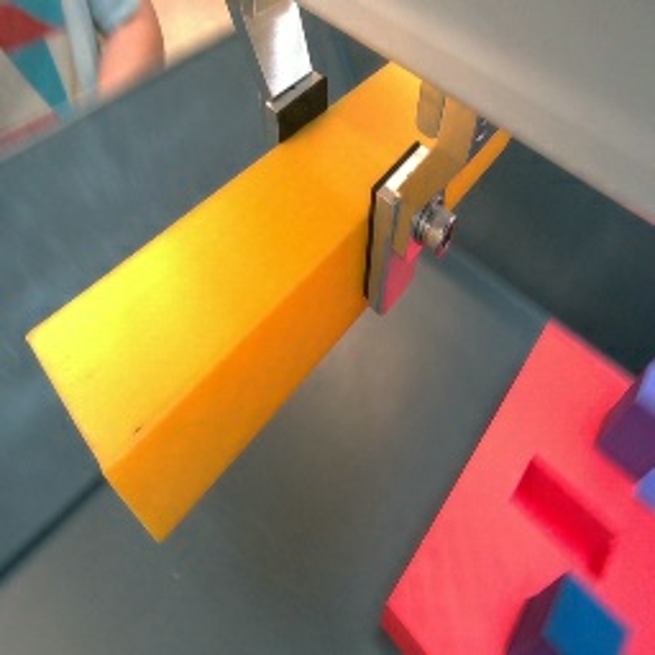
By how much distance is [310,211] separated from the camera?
0.408ft

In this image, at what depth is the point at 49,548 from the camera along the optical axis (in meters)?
0.316

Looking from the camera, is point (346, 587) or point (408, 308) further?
point (408, 308)

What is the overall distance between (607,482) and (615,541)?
1.14 inches

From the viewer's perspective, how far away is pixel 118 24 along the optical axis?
2.441 feet

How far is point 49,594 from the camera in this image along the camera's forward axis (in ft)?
0.987

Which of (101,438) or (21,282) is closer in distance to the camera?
(101,438)

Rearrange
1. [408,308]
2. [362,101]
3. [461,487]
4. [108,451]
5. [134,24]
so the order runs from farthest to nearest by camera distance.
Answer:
[134,24]
[408,308]
[461,487]
[362,101]
[108,451]

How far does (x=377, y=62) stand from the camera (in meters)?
0.450

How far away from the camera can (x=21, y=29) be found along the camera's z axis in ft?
2.104

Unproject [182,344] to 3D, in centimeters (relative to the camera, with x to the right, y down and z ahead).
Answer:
(-3.4, 0.3, 9.9)

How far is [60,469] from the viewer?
327mm

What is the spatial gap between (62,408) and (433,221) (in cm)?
33.6

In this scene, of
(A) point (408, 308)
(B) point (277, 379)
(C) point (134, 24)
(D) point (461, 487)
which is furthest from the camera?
(C) point (134, 24)

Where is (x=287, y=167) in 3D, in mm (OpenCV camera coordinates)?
(-11, -40, 135)

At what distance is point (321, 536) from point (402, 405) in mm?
117

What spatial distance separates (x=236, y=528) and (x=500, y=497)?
20.1cm

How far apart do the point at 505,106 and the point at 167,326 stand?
0.270 ft

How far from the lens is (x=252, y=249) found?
115 mm

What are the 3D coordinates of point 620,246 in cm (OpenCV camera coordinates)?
(26.3, -5.3, 34.6)

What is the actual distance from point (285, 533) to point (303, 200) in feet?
0.813

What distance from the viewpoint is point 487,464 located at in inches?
11.31
